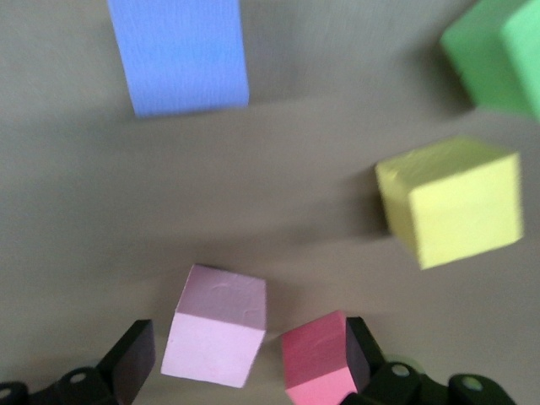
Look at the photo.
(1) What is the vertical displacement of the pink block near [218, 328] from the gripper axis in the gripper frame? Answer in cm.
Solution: down 3.0
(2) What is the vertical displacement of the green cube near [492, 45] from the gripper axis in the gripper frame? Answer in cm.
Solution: up 14.1
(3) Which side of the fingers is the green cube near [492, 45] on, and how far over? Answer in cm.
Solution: right 12.7
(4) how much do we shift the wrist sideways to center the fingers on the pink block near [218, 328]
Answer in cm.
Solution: left 2.5
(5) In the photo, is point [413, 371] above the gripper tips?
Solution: no
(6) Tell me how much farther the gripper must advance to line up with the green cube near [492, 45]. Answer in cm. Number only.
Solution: 2.1
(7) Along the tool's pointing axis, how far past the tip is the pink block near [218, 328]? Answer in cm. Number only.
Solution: 5.1
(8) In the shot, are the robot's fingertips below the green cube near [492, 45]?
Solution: yes
